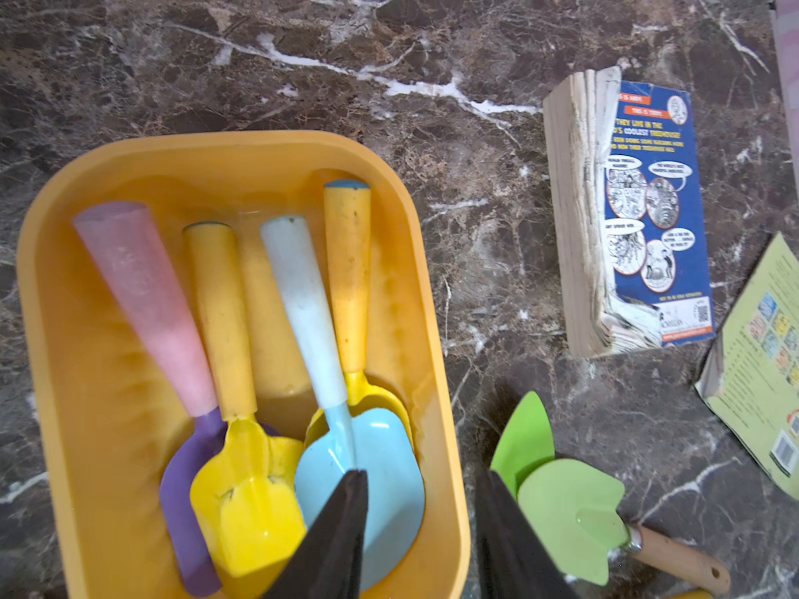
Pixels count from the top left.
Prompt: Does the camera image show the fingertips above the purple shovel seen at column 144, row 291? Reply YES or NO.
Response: NO.

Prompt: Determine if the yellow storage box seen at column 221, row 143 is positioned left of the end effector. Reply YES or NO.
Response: YES

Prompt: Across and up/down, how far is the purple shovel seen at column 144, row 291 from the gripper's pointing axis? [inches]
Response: It's 4.8 inches left and 0.9 inches up.

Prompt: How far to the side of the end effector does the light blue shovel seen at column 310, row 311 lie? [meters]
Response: 0.059 meters left, roughly.

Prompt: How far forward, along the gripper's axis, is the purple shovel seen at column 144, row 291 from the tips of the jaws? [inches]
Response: Around 2.8 inches to go.

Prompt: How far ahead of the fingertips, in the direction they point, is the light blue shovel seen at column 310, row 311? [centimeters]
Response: About 9.4 centimeters.

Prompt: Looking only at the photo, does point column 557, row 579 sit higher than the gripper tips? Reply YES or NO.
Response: NO.

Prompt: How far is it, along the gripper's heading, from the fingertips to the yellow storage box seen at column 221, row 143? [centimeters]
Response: Looks like 10.2 centimeters.

